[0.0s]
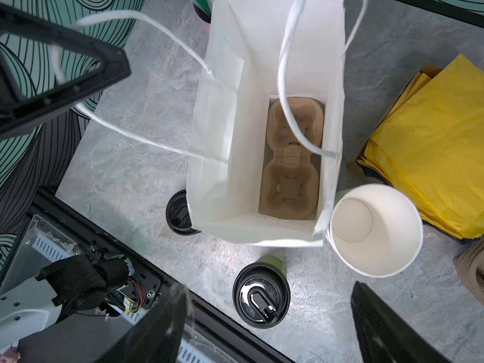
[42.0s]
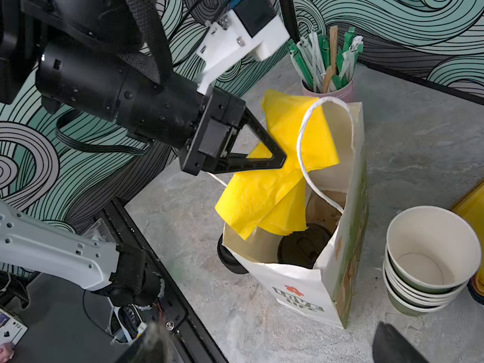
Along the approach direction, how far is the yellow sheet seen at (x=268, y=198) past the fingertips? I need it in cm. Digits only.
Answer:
19.5
